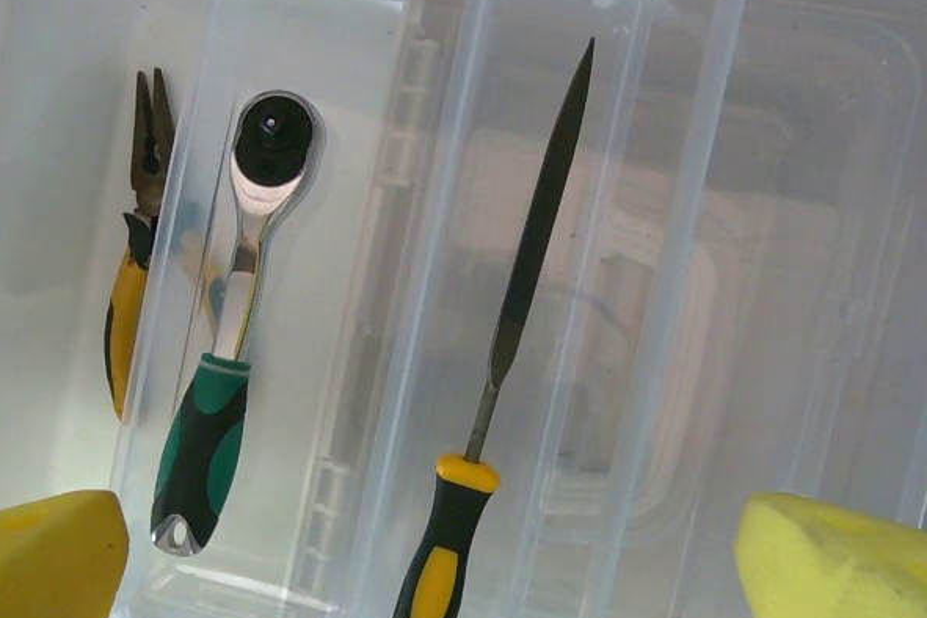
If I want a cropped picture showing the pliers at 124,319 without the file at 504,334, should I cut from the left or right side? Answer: right
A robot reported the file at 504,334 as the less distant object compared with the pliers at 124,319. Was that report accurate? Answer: yes
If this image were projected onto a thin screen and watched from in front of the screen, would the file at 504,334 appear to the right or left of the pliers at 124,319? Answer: right
